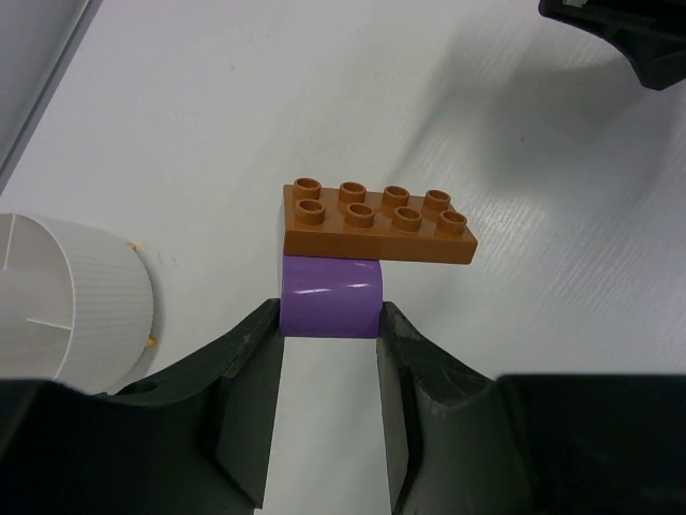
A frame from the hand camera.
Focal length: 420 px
the point at (209, 212) distance to camera - 14.3 in.
the point at (143, 354) depth estimate - 14.5 in.
which nearer the point at (606, 265) vs the point at (298, 309) - The point at (298, 309).
measured depth of the point at (489, 297) - 11.3 in.
the point at (611, 392) compared to the point at (110, 324), nearer - The point at (611, 392).
estimated 3D distance, the point at (606, 265) to the point at (298, 309) - 9.2 in.
Euclidean distance the point at (611, 392) to the point at (143, 354) - 15.7 in.
